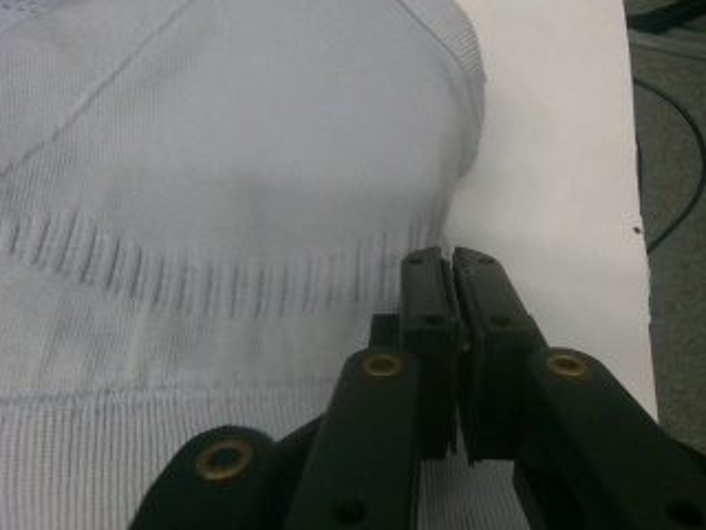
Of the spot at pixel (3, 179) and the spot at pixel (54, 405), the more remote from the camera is the spot at pixel (3, 179).
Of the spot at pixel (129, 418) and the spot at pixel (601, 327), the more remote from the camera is the spot at pixel (601, 327).
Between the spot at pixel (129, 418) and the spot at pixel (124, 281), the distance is 2.8 cm.
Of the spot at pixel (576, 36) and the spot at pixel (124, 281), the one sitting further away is the spot at pixel (576, 36).
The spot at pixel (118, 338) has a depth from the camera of 10.0 cm.
